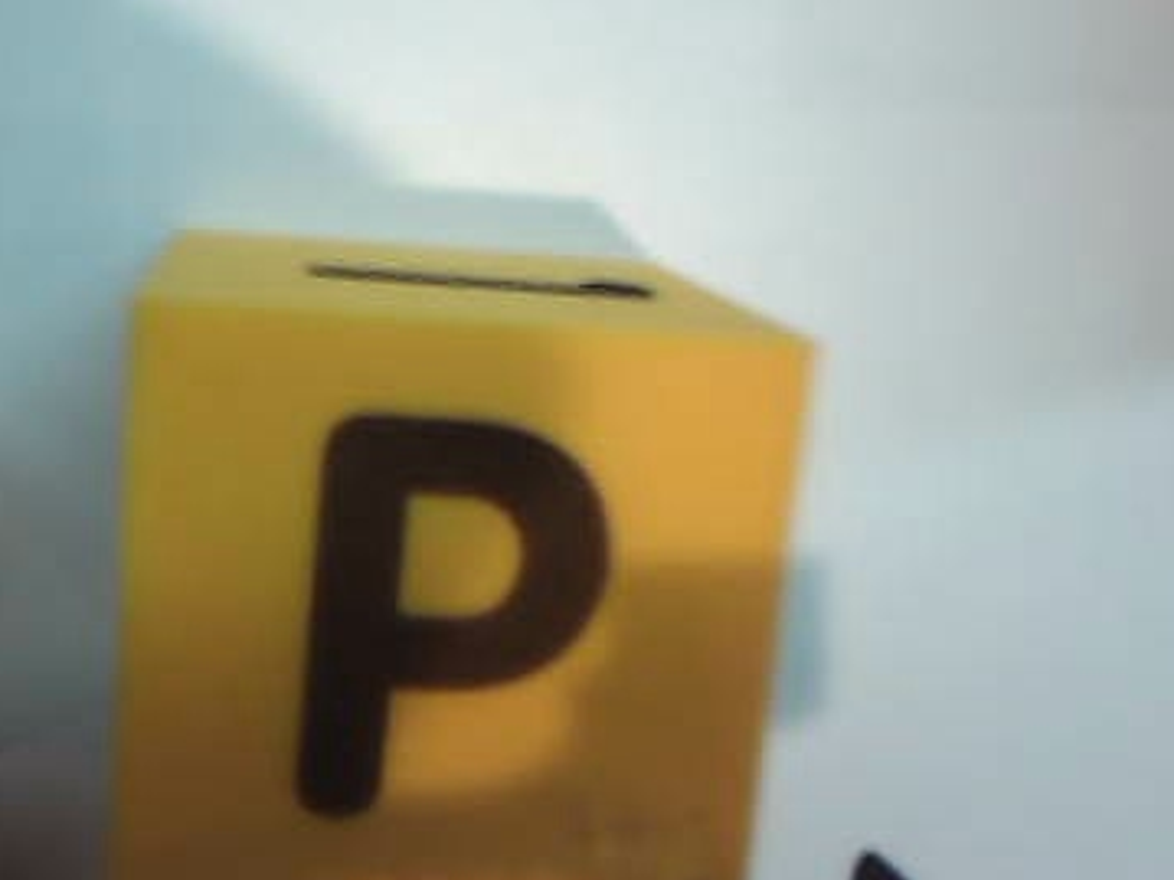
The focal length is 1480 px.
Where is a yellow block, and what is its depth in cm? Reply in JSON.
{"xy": [456, 502], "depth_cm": 10.7}
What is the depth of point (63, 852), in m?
0.165
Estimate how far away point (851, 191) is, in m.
0.160
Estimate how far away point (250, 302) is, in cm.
10.5
